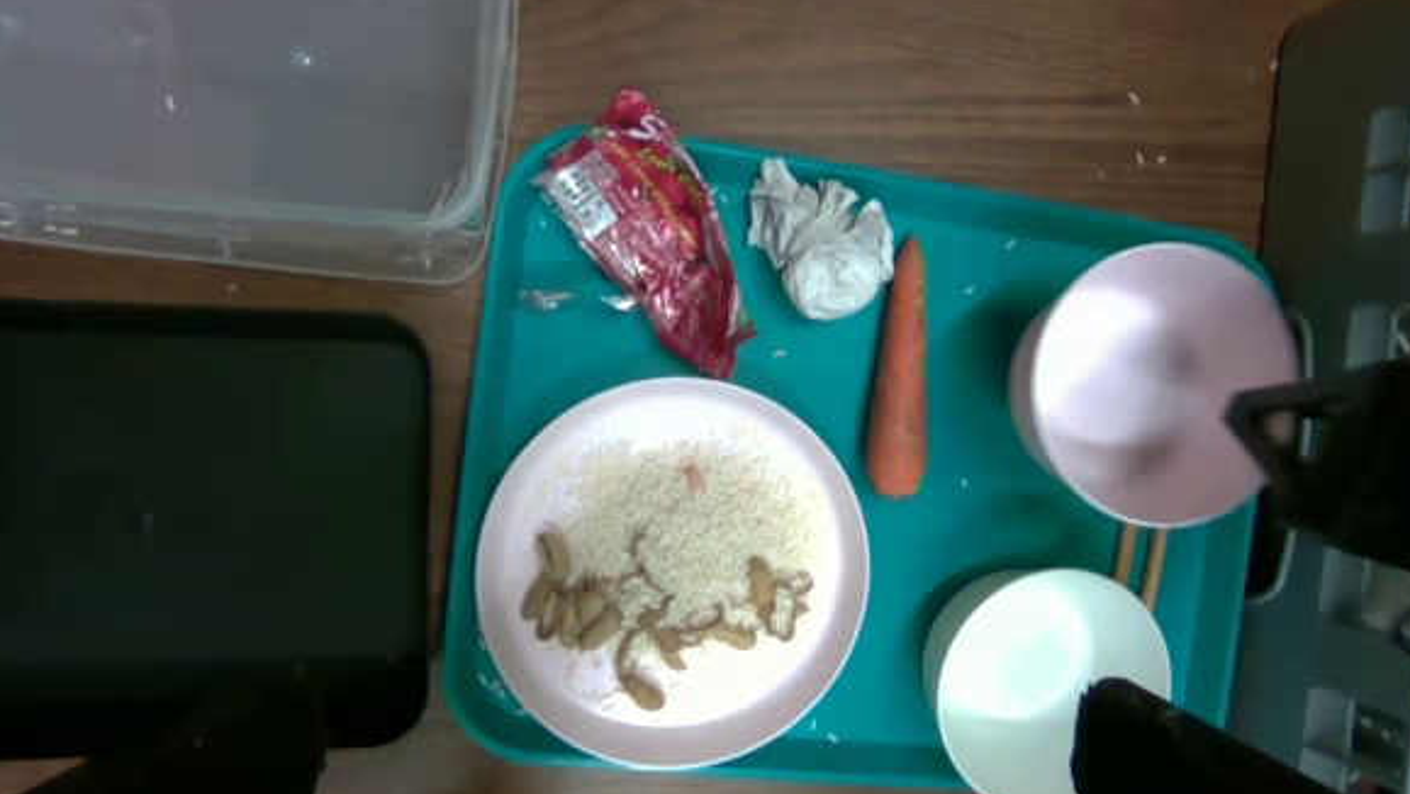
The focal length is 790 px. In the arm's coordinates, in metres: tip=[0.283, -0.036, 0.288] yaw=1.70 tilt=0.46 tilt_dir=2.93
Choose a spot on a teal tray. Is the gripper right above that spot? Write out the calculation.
Teal tray: pixel (994, 519)
Where the gripper would land: (601, 486)
Gap right in the image ≈ 0.206 m
Gap up in the image ≈ -0.021 m
Image right, in the arm's axes = (cos(yaw), sin(yaw)) = (cos(1.70), sin(1.70)) = (-0.129, 0.992)
Image up, in the arm's axes = (-sin(yaw), cos(yaw)) = (-0.992, -0.129)
Move = gap right × image right + gap up × image up = 0.206 × (-0.129, 0.992) + (-0.021) × (-0.992, -0.129) = (-0.006, 0.207) m
New position = tip + move = (0.283, -0.036) + (-0.006, 0.207) = (0.277, 0.171) m
Length of the move = √((-0.006)² + 0.207²) = 0.207 m
Lined up (within 0.02 m)? 0.207 ≥ 0.02, so no
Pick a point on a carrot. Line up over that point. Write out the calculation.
Carrot: pixel (897, 437)
Where the gripper would land: (601, 486)
Gap right in the image ≈ 0.140 m
Gap up in the image ≈ 0.024 m
Image right, in the arm's axes = (cos(yaw), sin(yaw)) = (cos(1.70), sin(1.70)) = (-0.129, 0.992)
Image up, in the arm's axes = (-sin(yaw), cos(yaw)) = (-0.992, -0.129)
Move = gap right × image right + gap up × image up = 0.140 × (-0.129, 0.992) + 0.024 × (-0.992, -0.129) = (-0.042, 0.136) m
New position = tip + move = (0.283, -0.036) + (-0.042, 0.136) = (0.241, 0.100) m
Length of the move = √((-0.042)² + 0.136²) = 0.142 m
Lined up before the move (within 0.02 m)? 0.142 ≥ 0.02, so no
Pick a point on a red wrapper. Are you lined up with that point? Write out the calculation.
Red wrapper: pixel (619, 181)
Where the gripper would land: (601, 486)
Gap right in the image ≈ 0.007 m
Gap up in the image ≈ 0.142 m
Image right, in the arm's axes = (cos(yaw), sin(yaw)) = (cos(1.70), sin(1.70)) = (-0.129, 0.992)
Image up, in the arm's axes = (-sin(yaw), cos(yaw)) = (-0.992, -0.129)
Move = gap right × image right + gap up × image up = 0.007 × (-0.129, 0.992) + 0.142 × (-0.992, -0.129) = (-0.142, -0.011) m
New position = tip + move = (0.283, -0.036) + (-0.142, -0.011) = (0.141, -0.047) m
Length of the move = √((-0.142)² + (-0.011)²) = 0.142 m
Lined up (within 0.02 m)? 0.142 ≥ 0.02, so no
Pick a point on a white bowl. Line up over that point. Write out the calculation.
White bowl: pixel (1048, 632)
Where the gripper would land: (601, 486)
Gap right in the image ≈ 0.223 m
Gap up in the image ≈ -0.074 m
Image right, in the arm's axes = (cos(yaw), sin(yaw)) = (cos(1.70), sin(1.70)) = (-0.129, 0.992)
Image up, in the arm's axes = (-sin(yaw), cos(yaw)) = (-0.992, -0.129)
Move = gap right × image right + gap up × image up = 0.223 × (-0.129, 0.992) + (-0.074) × (-0.992, -0.129) = (0.045, 0.231) m
New position = tip + move = (0.283, -0.036) + (0.045, 0.231) = (0.328, 0.195) m
Length of the move = √(0.045² + 0.231²) = 0.235 m
Lined up before the move (within 0.02 m)? 0.235 ≥ 0.02, so no
